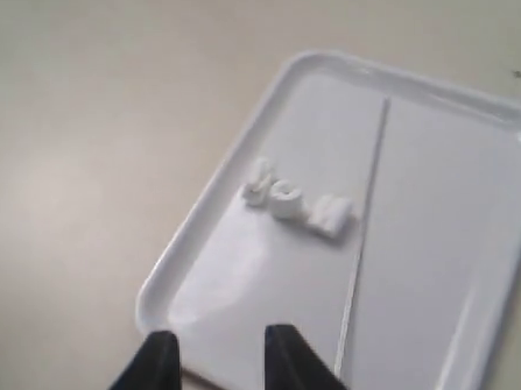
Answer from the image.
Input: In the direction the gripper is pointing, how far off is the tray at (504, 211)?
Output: About 0.241 metres.
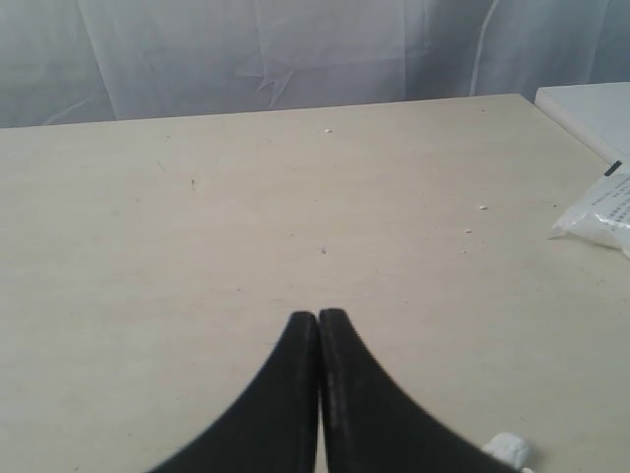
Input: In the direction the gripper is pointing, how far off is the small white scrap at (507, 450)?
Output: About 0.095 metres.
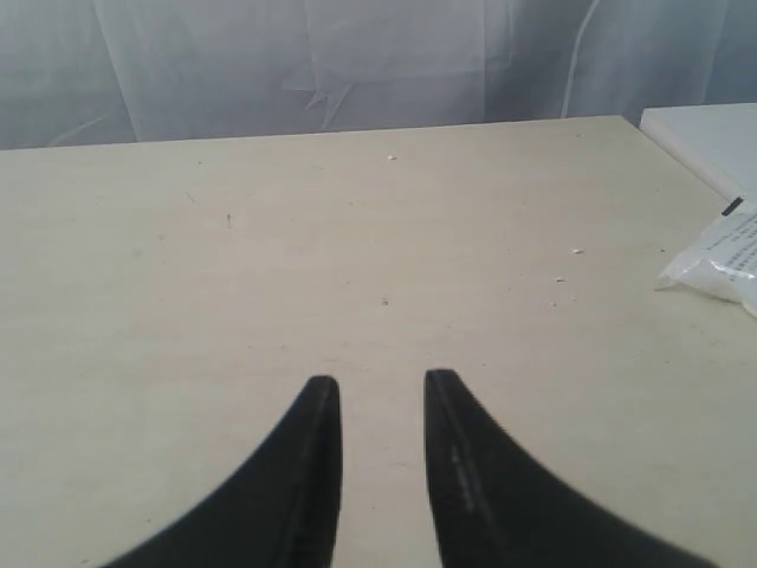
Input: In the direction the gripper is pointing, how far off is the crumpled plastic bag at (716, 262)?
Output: About 0.276 metres.
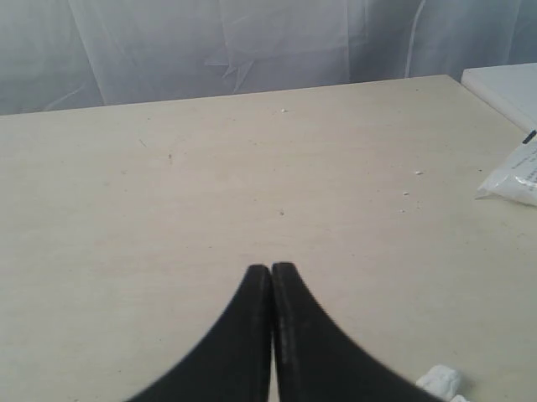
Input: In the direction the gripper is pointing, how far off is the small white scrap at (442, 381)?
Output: About 0.094 metres.
